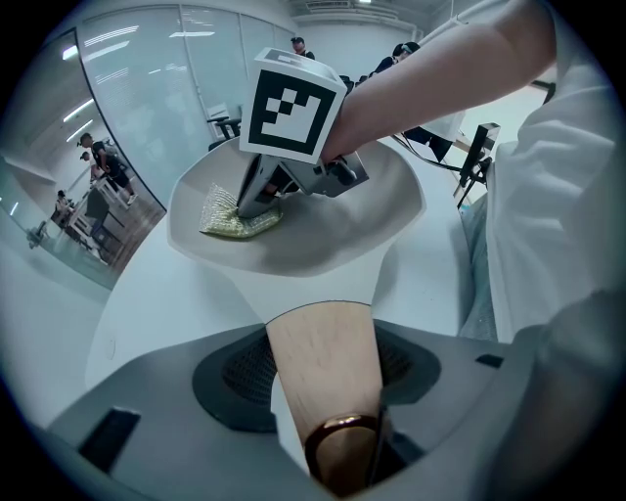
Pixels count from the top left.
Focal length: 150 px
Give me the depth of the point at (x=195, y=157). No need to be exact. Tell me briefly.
About 145 centimeters from the camera.
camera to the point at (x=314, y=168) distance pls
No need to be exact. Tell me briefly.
13 centimeters, roughly.
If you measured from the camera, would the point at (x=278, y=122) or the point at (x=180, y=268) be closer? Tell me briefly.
The point at (x=278, y=122), I think.
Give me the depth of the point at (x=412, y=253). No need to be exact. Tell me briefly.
21 centimeters.
